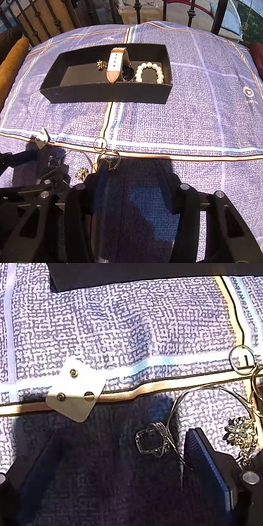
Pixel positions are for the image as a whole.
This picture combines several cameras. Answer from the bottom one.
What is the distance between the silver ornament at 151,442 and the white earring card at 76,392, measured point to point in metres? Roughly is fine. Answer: 0.05
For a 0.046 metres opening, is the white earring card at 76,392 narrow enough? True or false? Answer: True
